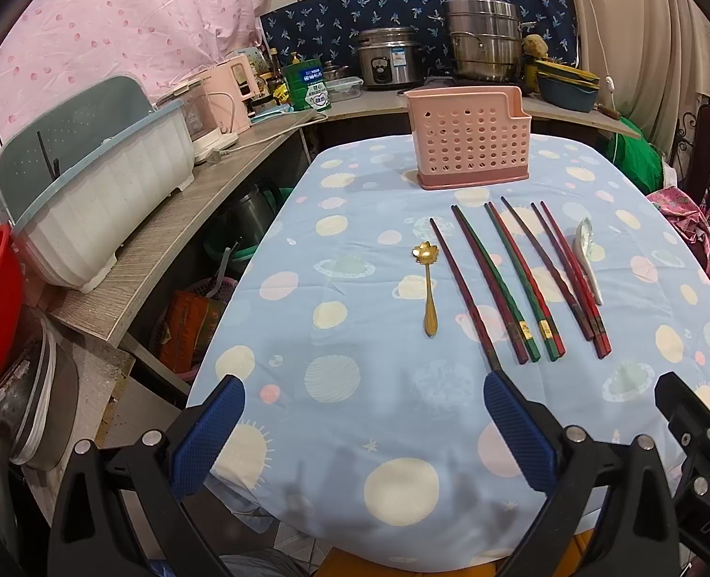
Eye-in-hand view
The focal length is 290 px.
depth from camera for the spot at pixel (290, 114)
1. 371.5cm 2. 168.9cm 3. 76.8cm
3

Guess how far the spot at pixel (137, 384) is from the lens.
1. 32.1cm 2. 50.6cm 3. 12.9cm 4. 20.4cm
1

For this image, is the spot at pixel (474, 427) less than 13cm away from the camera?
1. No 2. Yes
1

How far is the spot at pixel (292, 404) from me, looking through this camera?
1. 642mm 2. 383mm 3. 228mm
3

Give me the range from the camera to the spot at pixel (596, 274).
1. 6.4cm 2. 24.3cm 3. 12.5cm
2

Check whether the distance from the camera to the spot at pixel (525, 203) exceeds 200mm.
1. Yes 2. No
1

